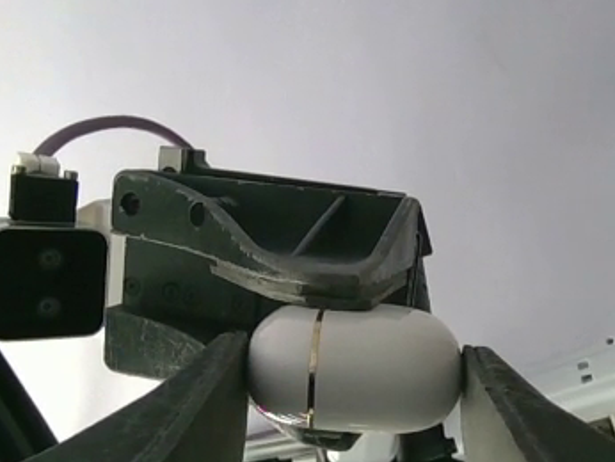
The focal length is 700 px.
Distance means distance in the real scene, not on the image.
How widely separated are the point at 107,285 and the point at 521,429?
0.211 meters

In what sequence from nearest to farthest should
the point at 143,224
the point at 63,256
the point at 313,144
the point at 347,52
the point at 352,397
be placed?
the point at 352,397 < the point at 143,224 < the point at 63,256 < the point at 347,52 < the point at 313,144

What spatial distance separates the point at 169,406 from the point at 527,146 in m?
0.699

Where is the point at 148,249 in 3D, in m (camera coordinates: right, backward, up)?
(-0.054, -0.246, -0.007)

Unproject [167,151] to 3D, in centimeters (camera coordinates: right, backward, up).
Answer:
(-4.8, -24.8, 2.7)

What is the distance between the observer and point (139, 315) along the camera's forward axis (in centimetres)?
23.5

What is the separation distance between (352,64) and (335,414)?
63.7 centimetres

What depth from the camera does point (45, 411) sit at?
97.1 cm

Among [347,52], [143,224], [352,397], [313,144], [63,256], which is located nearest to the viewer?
[352,397]

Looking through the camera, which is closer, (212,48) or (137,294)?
(137,294)

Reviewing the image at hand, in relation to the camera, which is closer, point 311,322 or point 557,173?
point 311,322

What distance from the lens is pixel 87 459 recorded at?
79mm

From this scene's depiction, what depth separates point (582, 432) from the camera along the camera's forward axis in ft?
0.284

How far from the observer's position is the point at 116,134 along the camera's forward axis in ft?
2.587

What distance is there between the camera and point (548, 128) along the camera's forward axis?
2.385 feet

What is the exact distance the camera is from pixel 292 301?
15.9 centimetres

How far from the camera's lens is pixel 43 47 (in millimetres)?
761

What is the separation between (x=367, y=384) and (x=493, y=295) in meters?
0.731

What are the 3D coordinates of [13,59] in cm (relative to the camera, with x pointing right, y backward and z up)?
(-30.9, -77.1, 18.0)

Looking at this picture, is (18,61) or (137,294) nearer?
(137,294)

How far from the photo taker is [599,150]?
73.0 cm

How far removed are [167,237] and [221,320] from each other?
35mm

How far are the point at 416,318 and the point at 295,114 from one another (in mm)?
644
